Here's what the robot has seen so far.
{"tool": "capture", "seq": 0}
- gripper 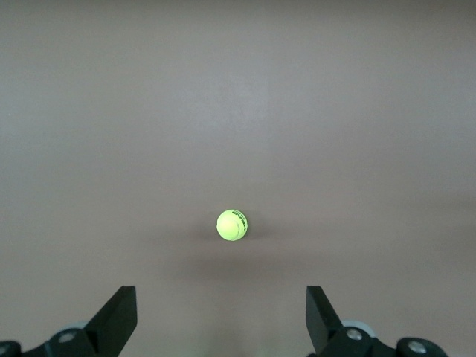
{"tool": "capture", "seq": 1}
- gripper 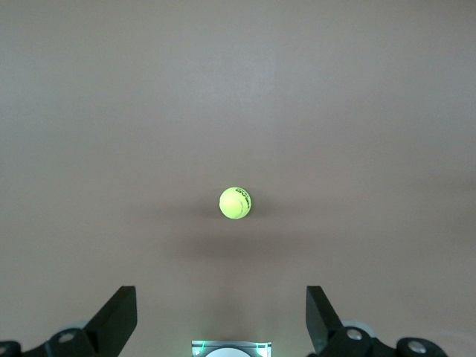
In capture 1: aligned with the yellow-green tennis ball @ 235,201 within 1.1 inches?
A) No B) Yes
B) Yes
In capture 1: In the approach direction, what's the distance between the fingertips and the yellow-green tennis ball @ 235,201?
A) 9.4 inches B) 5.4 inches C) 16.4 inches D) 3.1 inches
C) 16.4 inches
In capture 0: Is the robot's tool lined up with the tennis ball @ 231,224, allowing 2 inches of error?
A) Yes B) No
B) No
